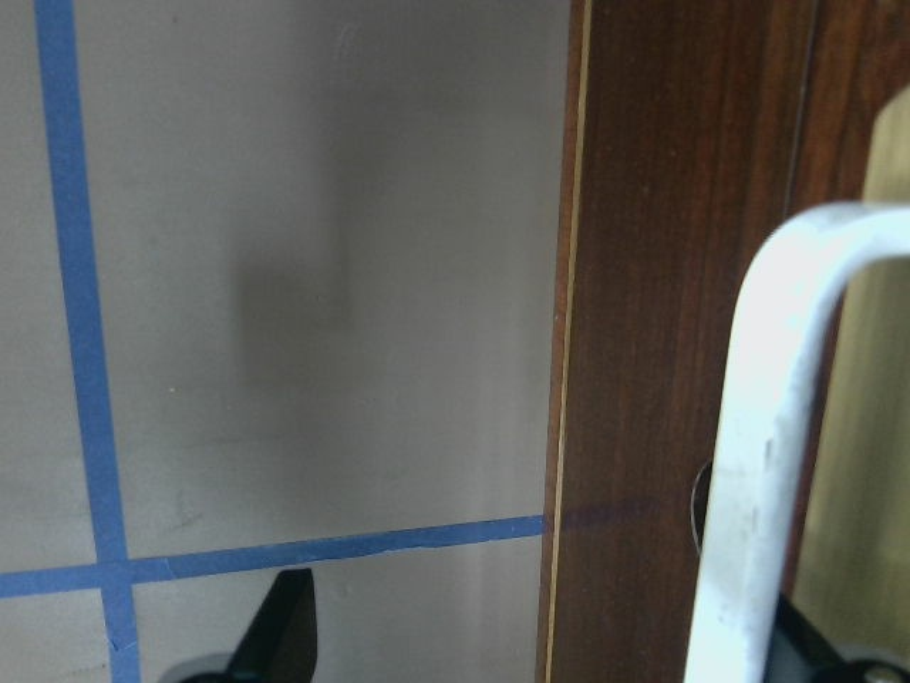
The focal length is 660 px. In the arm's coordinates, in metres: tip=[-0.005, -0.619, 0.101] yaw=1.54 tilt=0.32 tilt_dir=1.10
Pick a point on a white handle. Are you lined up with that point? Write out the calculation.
White handle: at (798, 276)
Spot straight below the gripper: (414, 428)
Error right in the image ≈ 0.027 m
Error up in the image ≈ 0.080 m
Image right, in the arm's axes = (cos(yaw), sin(yaw)) = (cos(1.54), sin(1.54)) = (0.031, 1.000)
Image up, in the arm's axes = (-sin(yaw), cos(yaw)) = (-1.000, 0.031)
Move = error right * image right + error up * image up = 0.027 * (0.031, 1.000) + 0.080 * (-1.000, 0.031) = (-0.079, 0.029) m
Target = tip + move = (-0.005, -0.619) + (-0.079, 0.029) = (-0.084, -0.590) m
Length of the move = sqrt((-0.079)^2 + 0.029^2) = 0.084 m
Lined up (within 0.02 m)? 0.084 >= 0.02, so no
